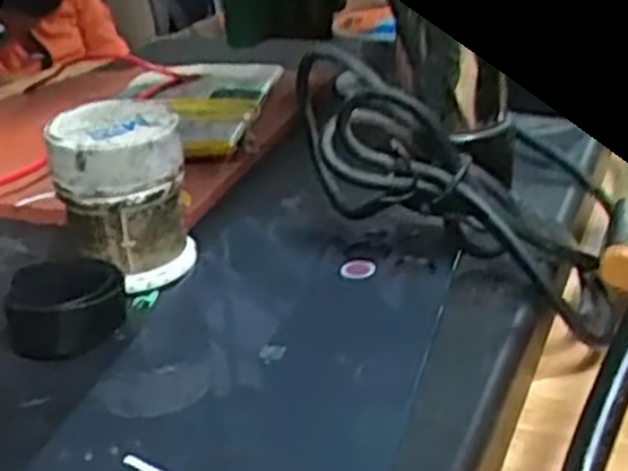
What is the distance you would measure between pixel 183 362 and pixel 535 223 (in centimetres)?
10.2

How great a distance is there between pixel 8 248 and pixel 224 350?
0.077 metres

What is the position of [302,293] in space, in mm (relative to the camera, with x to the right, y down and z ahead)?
(-3, 16, 242)

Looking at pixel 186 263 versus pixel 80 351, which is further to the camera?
pixel 186 263

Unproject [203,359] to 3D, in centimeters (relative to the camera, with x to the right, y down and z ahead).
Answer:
(-3.1, 3.4, 24.8)

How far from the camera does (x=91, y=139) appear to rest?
0.224 meters

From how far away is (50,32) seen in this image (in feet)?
6.418

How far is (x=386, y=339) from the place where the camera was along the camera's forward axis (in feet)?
0.813

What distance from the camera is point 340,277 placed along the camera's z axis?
0.233m

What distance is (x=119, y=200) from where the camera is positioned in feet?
0.723

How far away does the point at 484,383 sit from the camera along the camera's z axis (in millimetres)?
189

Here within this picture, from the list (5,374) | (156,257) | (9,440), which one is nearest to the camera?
(9,440)

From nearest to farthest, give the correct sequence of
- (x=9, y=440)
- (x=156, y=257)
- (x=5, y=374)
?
(x=9, y=440), (x=5, y=374), (x=156, y=257)

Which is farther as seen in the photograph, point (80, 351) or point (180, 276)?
point (180, 276)

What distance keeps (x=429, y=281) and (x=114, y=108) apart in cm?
9.5

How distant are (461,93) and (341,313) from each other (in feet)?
0.226

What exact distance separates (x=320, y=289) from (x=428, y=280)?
0.029 metres

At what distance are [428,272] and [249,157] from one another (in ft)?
0.301

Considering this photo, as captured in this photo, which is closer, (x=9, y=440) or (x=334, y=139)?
(x=9, y=440)

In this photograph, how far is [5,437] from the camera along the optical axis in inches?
7.29

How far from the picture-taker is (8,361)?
211 millimetres

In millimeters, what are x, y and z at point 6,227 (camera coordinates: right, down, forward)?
(-97, -3, 279)

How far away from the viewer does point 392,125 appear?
21.3 cm
